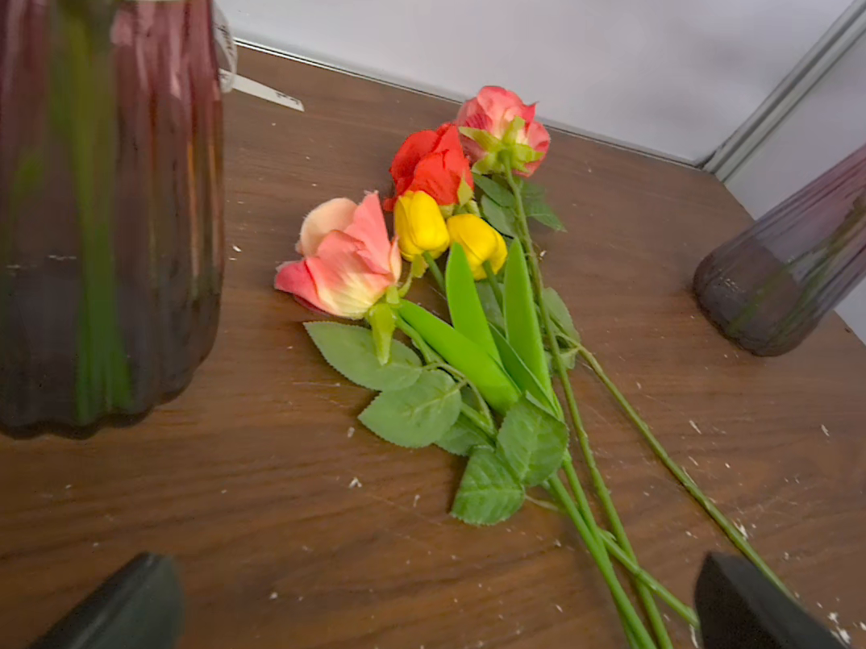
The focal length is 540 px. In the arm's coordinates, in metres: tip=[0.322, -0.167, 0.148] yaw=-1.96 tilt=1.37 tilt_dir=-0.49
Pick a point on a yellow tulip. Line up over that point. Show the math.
Yellow tulip: at (470, 230)
Where the gripper would land: below the picture
Error right in the picture ≈ 0.063 m
Error up in the picture ≈ 0.217 m
Picture right, in the arm's axes = (cos(yaw), sin(yaw)) = (cos(-1.96), sin(-1.96)) = (-0.379, -0.925)
Picture up, in the arm's axes = (-sin(yaw), cos(yaw)) = (0.925, -0.379)
Move = error right × picture right + error up × picture up = 0.063 × (-0.379, -0.925) + 0.217 × (0.925, -0.379) = (0.177, -0.141) m
Goal = tip + move = (0.322, -0.167) + (0.177, -0.141) = (0.499, -0.308) m
Distance to move = √(0.177² + (-0.141)²) = 0.226 m
Lined up before the move (within 0.02 m)? 0.226 ≥ 0.02, so no
